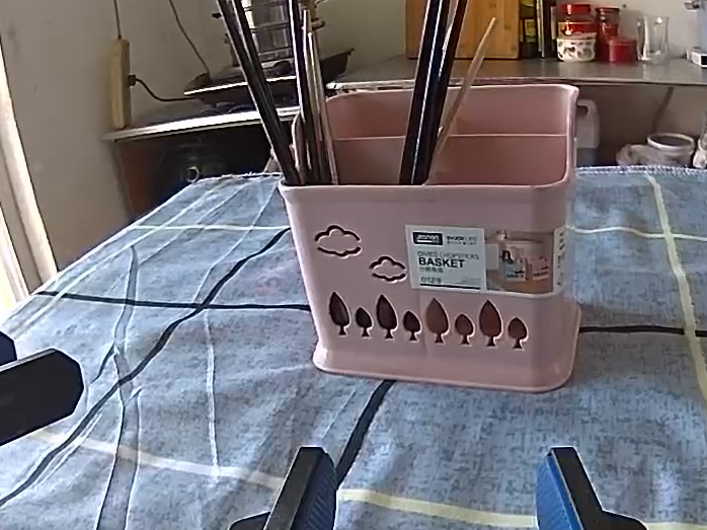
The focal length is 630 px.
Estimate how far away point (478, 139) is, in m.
0.313
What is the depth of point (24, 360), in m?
0.136
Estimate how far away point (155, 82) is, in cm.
155.7
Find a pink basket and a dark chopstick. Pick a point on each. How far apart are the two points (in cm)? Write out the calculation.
Pink basket: at (438, 282), depth ≈ 30.9 cm
Dark chopstick: at (235, 25), depth ≈ 27.6 cm
Difference in the image plane ≈ 16.2 cm
Depth difference = 30.9 - 27.6 = 3.3 cm
Total distance = √(difference in the image plane² + depth difference²) = √(16.2² + 3.3²) = 16.5 cm
